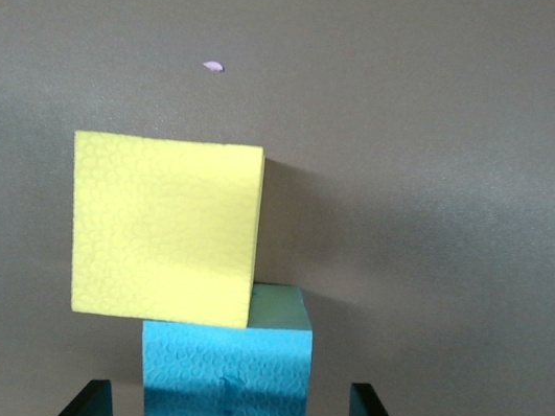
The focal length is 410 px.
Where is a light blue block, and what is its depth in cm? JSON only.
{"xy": [225, 389], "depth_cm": 14.5}
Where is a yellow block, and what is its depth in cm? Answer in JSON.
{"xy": [166, 214], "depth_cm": 13.0}
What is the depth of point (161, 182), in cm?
12.8
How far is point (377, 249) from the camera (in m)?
0.20
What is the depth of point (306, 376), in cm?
14.3
